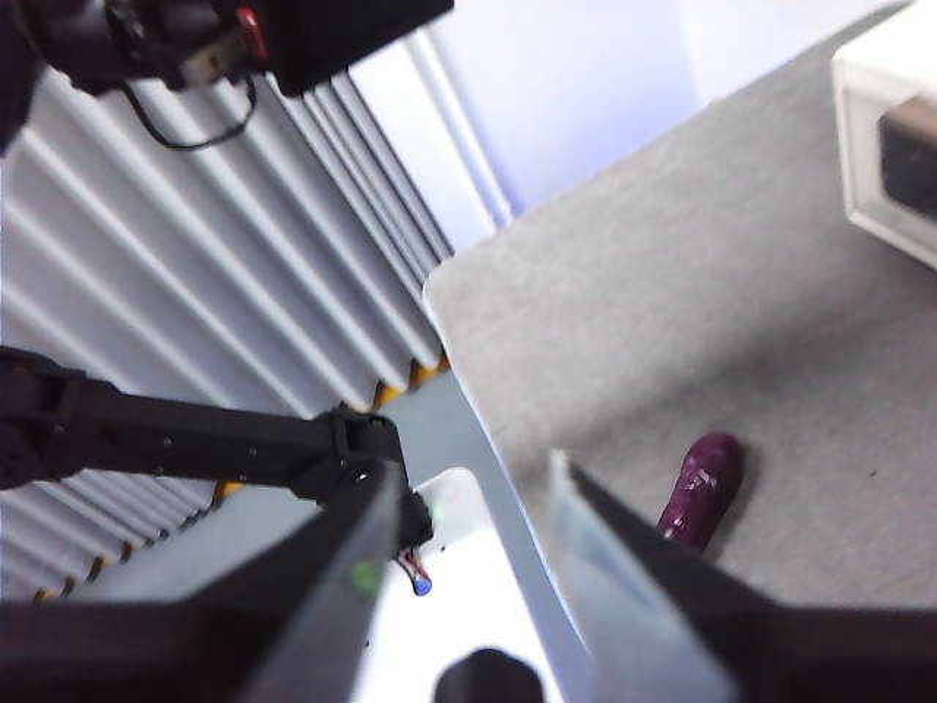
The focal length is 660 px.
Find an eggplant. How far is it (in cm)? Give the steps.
Location: (703, 488)
Edges: (678, 478), (732, 500)
Size in pixels = √((732 − 678)² + (500 − 478)²) = 58 px
Physical size ≈ 4.4 cm
Distance = focal length × physical size / size in pixels = 660 × 4.4 / 58 = 50.1 cm
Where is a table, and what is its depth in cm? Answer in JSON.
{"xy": [688, 308], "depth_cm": 68.1}
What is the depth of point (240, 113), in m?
1.371
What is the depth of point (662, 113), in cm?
149.8
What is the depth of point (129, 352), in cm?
157.1
